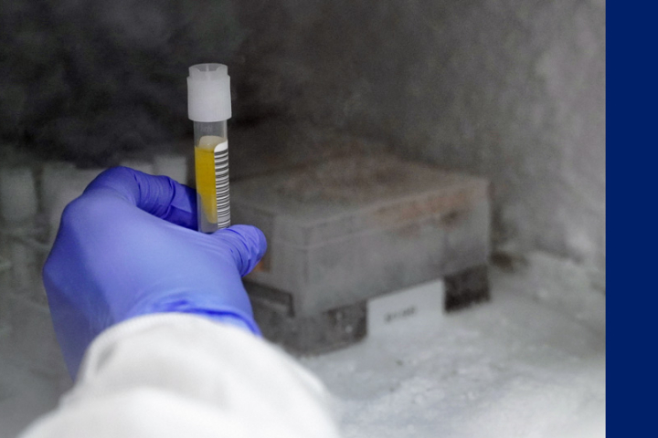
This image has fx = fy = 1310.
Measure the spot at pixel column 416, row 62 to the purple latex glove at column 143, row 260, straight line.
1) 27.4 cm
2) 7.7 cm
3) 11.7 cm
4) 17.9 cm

1

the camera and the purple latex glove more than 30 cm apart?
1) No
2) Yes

2

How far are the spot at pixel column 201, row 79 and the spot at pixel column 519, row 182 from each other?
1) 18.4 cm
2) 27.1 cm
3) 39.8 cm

2

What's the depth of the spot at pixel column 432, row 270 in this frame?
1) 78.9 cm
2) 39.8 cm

1

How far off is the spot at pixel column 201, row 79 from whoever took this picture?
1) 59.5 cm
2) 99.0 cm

1

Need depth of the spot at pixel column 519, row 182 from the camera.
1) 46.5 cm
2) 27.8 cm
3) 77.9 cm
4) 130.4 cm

3

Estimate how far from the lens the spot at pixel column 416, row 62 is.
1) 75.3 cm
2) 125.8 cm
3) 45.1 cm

1

